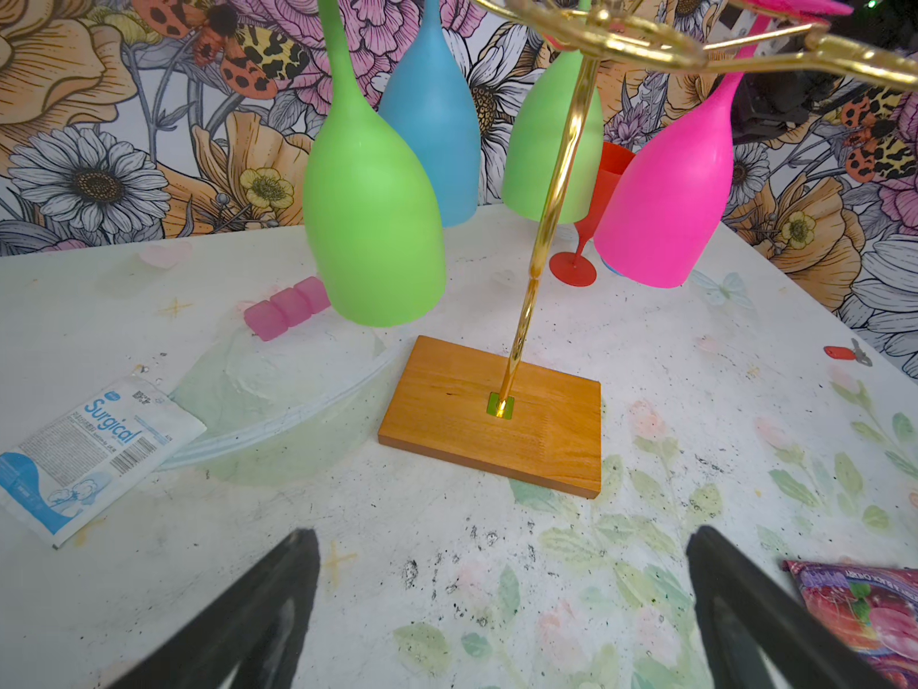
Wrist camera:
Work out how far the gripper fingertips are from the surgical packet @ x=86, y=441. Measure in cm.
42.1cm
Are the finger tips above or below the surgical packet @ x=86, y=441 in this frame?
below
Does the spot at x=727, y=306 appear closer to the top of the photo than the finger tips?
yes
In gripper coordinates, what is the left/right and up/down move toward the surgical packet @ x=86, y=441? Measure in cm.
left by 35.2cm, then down by 13.4cm
